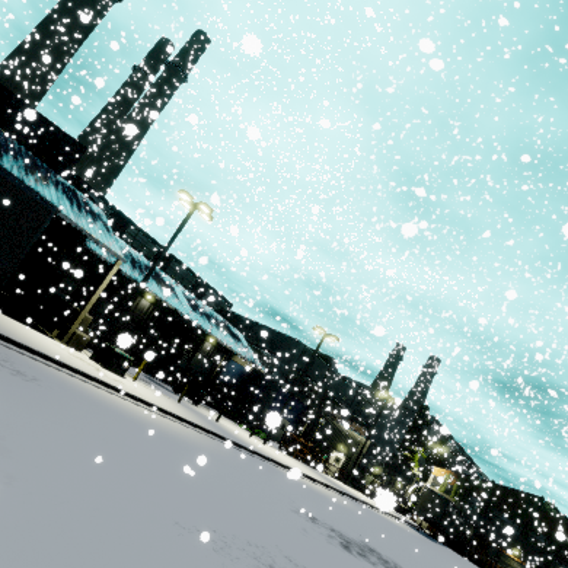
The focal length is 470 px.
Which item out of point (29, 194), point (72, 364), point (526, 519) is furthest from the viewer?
point (526, 519)

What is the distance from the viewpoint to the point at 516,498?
186 feet

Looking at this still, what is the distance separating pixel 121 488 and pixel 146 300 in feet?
115

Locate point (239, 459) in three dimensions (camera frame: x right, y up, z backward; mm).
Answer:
(-2143, -8396, -22069)

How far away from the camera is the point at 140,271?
37162mm

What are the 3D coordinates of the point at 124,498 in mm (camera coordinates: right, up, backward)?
(-2898, -3907, -8357)

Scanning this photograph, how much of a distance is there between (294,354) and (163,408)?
27540 millimetres

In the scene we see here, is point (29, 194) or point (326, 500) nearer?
point (29, 194)

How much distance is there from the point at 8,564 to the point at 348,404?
186 feet

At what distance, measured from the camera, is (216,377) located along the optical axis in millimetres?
50950

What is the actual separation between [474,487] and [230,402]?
34113 millimetres

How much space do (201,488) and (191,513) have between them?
2661 mm

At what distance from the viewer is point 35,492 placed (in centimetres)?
653

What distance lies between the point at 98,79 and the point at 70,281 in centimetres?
3209

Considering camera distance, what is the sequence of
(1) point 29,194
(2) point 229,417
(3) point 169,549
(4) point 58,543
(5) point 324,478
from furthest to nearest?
1. (2) point 229,417
2. (5) point 324,478
3. (1) point 29,194
4. (3) point 169,549
5. (4) point 58,543

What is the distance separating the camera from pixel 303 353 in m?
49.4

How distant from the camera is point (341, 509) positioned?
26.9 metres

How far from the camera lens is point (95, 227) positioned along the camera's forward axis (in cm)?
2658

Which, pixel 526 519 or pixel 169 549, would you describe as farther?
pixel 526 519

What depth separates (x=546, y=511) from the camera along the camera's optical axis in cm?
5446

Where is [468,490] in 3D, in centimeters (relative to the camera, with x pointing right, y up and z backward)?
(2334, -2633, -5944)

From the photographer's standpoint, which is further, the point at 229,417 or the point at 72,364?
the point at 229,417

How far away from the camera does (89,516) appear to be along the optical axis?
684 cm
